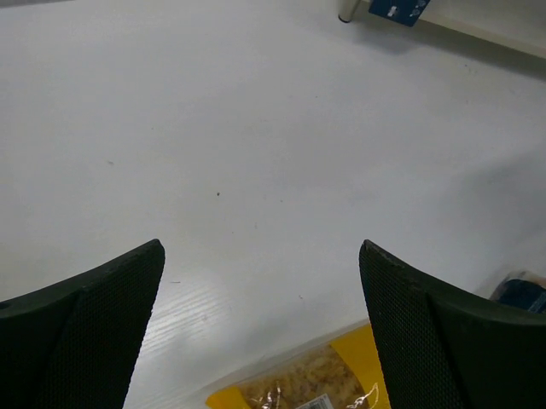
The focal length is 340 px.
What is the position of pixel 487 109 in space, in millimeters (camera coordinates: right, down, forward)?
(383, -176, 593)

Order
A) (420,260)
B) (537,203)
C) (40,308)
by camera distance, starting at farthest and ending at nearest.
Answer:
(537,203)
(420,260)
(40,308)

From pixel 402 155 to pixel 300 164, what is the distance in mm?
167

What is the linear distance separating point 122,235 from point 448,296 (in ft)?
1.20

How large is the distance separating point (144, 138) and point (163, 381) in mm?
285

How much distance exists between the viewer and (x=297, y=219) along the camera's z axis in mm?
434

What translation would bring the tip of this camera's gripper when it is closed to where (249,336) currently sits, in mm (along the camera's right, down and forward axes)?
(-20, 127, 220)

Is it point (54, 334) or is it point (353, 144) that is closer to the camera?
point (54, 334)

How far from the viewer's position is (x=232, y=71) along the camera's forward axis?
1.633ft

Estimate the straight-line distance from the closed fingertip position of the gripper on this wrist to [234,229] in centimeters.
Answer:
26.4

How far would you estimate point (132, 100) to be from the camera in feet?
1.46

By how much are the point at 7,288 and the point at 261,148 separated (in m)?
0.33

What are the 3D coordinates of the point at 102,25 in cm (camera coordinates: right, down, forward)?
(-24.5, -26.3, 47.7)

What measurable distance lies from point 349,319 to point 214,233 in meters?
0.19

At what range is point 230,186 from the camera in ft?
1.41

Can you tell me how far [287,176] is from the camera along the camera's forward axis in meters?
0.45

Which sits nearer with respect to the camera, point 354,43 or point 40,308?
point 40,308

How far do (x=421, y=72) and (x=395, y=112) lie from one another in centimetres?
12.0

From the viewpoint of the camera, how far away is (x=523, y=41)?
57.7cm

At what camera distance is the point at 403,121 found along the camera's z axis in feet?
1.76

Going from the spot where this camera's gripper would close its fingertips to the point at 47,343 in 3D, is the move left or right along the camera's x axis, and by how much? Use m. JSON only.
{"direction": "left", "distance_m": 0.043}

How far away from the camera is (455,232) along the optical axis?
1.578 feet

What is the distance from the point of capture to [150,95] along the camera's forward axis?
1.485 ft

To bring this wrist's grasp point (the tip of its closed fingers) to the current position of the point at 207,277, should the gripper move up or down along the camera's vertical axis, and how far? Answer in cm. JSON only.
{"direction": "down", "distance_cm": 6.3}

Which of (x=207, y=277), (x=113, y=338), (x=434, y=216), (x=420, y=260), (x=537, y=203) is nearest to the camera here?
(x=113, y=338)

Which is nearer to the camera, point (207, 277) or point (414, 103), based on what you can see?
point (207, 277)

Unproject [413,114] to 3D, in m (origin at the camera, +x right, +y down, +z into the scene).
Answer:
(0.231, -0.153, 0.548)
